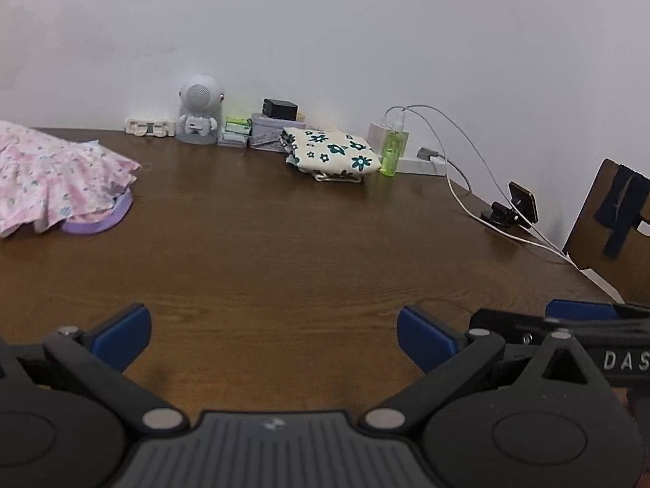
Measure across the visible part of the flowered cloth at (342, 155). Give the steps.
Real size ~ 14.5 cm
Edge pixels: (289, 153), (379, 158)
Size in pixels = sqrt((379 - 289)**2 + (158 - 153)**2) = 90 px
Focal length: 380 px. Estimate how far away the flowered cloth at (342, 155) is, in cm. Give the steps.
Depth = focal length * real size / size in pixels = 380 * 14.5 / 90 = 61.2 cm
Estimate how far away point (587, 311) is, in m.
0.182
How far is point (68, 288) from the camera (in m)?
0.254
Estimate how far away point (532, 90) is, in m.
0.816
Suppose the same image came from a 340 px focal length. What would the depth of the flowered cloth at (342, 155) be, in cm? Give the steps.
Depth = focal length * real size / size in pixels = 340 * 14.5 / 90 = 54.8 cm
